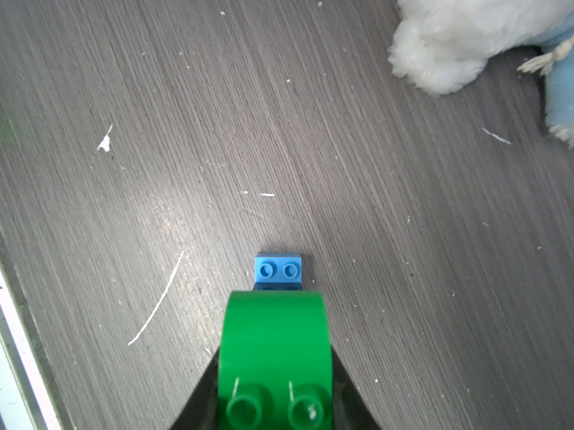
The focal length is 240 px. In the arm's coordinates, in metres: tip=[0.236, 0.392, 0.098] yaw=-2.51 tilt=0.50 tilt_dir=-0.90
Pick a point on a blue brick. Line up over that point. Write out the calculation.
Blue brick: at (276, 267)
Where the gripper would land: (281, 354)
Offset right in the image ~ -0.005 m
Offset up in the image ~ 0.021 m
Image right, in the arm's axes = (cos(yaw), sin(yaw)) = (cos(-2.51), sin(-2.51)) = (-0.807, -0.590)
Image up, in the arm's axes = (-sin(yaw), cos(yaw)) = (0.590, -0.807)
Move = offset right * image right + offset up * image up = -0.005 * (-0.807, -0.590) + 0.021 * (0.590, -0.807) = (0.016, -0.014) m
Target = tip + move = (0.236, 0.392) + (0.016, -0.014) = (0.252, 0.378) m
Distance to move = sqrt(0.016**2 + (-0.014)**2) = 0.021 m
Lined up before moving (within 0.02 m)? 0.021 >= 0.02, so no
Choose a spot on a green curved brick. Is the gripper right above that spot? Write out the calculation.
Green curved brick: at (274, 359)
Where the gripper would land: (281, 354)
Offset right in the image ~ -0.001 m
Offset up in the image ~ 0.012 m (measured in the arm's xy plane; from this camera angle, the point appears below the landing spot)
Image right, in the arm's axes = (cos(yaw), sin(yaw)) = (cos(-2.51), sin(-2.51)) = (-0.807, -0.590)
Image up, in the arm's axes = (-sin(yaw), cos(yaw)) = (0.590, -0.807)
Move = offset right * image right + offset up * image up = -0.001 * (-0.807, -0.590) + 0.012 * (0.590, -0.807) = (0.008, -0.009) m
Target = tip + move = (0.236, 0.392) + (0.008, -0.009) = (0.244, 0.383) m
Distance to move = sqrt(0.008**2 + (-0.009)**2) = 0.012 m
Lined up (within 0.02 m)? 0.012 < 0.02, so yes
